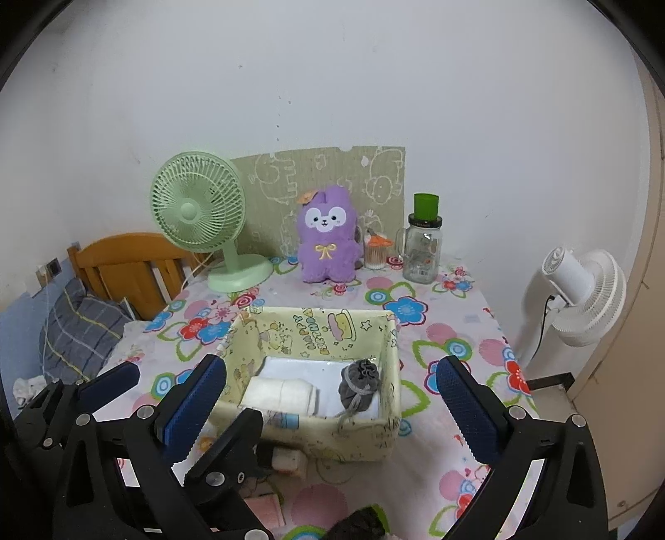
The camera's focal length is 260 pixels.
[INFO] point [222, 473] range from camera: 6.8cm.
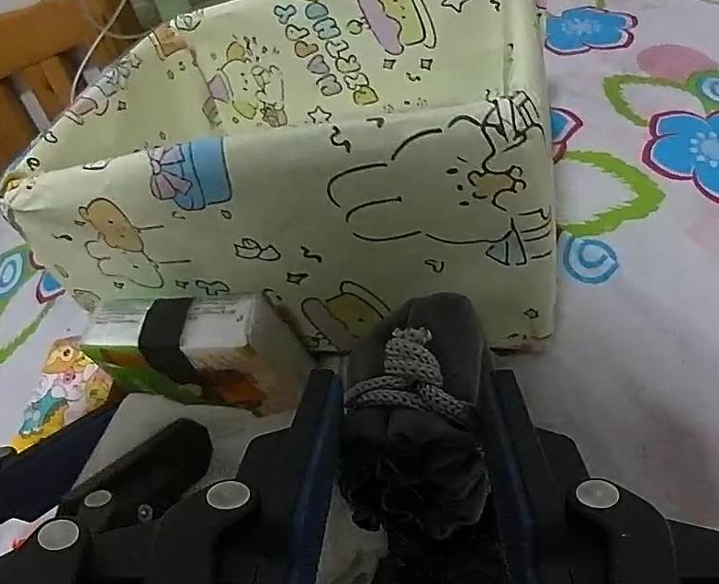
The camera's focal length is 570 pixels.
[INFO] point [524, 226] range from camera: 14.6cm.
